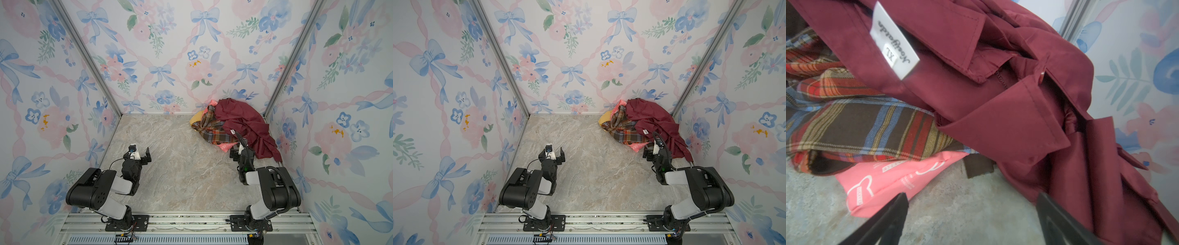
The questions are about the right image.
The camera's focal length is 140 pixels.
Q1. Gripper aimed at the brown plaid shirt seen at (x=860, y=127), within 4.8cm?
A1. no

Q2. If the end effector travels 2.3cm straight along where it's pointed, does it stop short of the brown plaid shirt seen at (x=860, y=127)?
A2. yes

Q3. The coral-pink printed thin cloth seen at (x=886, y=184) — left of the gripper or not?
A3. yes

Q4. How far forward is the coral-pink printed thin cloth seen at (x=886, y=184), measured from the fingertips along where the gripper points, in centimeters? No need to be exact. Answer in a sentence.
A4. For the fingertips to be even with the coral-pink printed thin cloth seen at (x=886, y=184), the arm must advance 3cm.

